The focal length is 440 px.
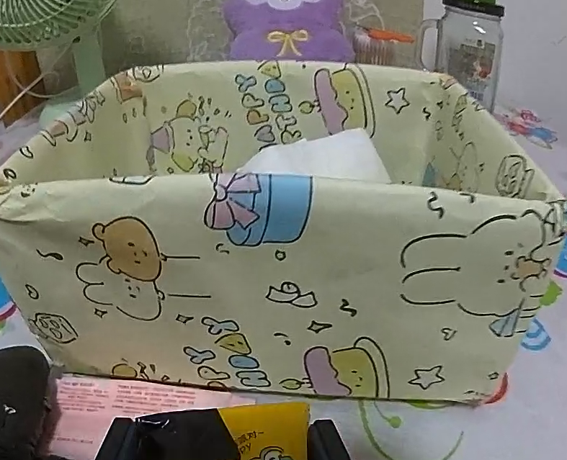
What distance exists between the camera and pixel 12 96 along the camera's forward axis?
0.565 metres

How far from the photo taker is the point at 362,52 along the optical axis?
1.661ft

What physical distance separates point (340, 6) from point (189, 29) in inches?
8.38

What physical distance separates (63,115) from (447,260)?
171 mm

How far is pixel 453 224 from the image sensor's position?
11.6cm

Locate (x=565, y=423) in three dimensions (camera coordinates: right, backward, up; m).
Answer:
(0.132, -0.158, -0.078)

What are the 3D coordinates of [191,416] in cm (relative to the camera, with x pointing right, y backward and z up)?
(-2.4, -10.6, -4.8)

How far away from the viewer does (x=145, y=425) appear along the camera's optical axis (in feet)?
0.341

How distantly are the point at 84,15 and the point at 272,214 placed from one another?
39.1 centimetres

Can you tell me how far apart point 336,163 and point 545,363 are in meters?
0.140

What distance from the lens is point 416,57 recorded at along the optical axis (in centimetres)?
50.3

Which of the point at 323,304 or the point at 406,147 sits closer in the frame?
the point at 323,304

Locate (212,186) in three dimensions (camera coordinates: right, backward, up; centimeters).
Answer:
(-1.8, -11.6, 1.2)

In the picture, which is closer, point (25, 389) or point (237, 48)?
point (25, 389)

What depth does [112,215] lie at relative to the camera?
0.390 ft

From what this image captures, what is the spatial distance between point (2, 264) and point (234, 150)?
159 millimetres

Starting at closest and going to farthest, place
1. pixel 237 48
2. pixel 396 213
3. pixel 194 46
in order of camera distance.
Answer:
pixel 396 213 → pixel 237 48 → pixel 194 46

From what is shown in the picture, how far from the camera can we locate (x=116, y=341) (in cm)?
15.6

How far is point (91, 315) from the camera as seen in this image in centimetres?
14.6

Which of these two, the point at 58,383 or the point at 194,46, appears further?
the point at 194,46

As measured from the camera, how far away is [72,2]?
0.359 meters

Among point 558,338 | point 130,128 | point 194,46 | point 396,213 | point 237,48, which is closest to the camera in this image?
point 396,213

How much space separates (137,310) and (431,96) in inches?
7.75
